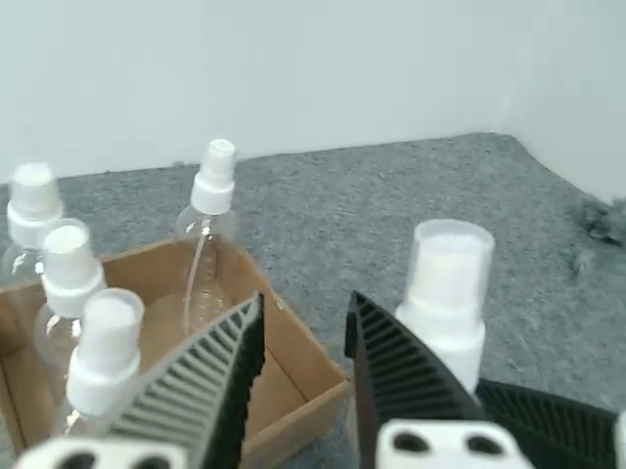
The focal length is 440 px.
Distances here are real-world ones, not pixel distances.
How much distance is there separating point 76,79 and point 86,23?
53mm

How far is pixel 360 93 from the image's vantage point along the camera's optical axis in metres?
0.57

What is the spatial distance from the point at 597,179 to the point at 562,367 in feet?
1.13

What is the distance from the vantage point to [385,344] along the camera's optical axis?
0.328 feet

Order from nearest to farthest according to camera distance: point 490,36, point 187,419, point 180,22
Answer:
point 187,419
point 180,22
point 490,36

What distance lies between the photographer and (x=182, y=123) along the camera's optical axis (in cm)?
50.1

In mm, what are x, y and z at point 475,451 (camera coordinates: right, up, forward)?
(26, -34, 70)

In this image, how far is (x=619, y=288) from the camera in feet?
1.53

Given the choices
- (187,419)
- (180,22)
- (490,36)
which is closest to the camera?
(187,419)

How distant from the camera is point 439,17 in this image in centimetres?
54.1

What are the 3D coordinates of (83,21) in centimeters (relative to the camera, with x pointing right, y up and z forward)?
(-20.4, 19.4, 39.8)

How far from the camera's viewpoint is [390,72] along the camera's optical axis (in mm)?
570

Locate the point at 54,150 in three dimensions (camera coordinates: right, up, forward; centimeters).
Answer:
(-26.7, 9.0, 46.0)

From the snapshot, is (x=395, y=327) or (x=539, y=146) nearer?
(x=395, y=327)

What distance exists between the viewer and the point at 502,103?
0.70 metres

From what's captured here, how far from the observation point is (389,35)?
0.53 meters

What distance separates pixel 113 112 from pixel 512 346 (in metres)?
0.45

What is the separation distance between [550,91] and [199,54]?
1.620 feet

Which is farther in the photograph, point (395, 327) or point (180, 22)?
point (180, 22)

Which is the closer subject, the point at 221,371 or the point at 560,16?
the point at 221,371

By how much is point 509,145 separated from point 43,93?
606 millimetres

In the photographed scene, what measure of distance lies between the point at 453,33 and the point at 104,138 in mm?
442

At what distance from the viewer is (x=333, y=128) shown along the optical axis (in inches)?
23.03
